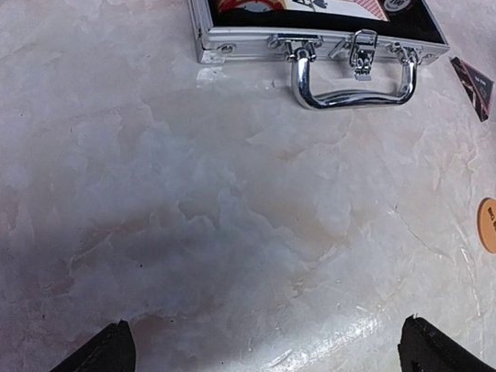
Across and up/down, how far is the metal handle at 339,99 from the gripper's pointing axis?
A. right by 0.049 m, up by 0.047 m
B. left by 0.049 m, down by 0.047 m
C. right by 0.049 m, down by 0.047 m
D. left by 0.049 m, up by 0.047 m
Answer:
A. right by 0.049 m, up by 0.047 m
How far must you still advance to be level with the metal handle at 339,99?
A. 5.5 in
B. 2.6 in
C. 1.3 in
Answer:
A. 5.5 in
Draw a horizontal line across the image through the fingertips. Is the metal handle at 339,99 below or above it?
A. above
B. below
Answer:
A. above
